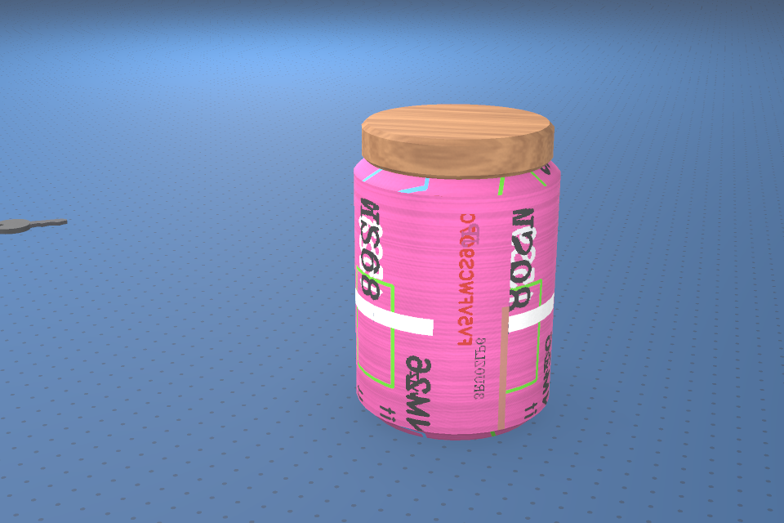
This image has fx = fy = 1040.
Report the depth value at the jar @ 455,268.
[1] 5.9 inches
[2] 3.7 inches
[3] 9.5 inches
[4] 15.2 inches

[4] 15.2 inches

What's the depth to the key @ 26,225?
[1] 15.3 inches
[2] 8.7 inches
[3] 27.0 inches

[3] 27.0 inches

How far does the camera sit from the spot at 184,411?
[1] 33.3 inches
[2] 17.3 inches

[2] 17.3 inches

How far is the spot at 264,16 from the key @ 26,225?
[1] 108.6 inches
[2] 56.5 inches

[2] 56.5 inches

Where along the depth axis is the spot at 437,318, counting from the camera?
[1] 8.2 inches
[2] 29.1 inches
[3] 15.5 inches
[4] 54.6 inches

[3] 15.5 inches

Is the spot at 729,449 more than 10 inches from where the picture was taken?
[1] No
[2] Yes

[2] Yes

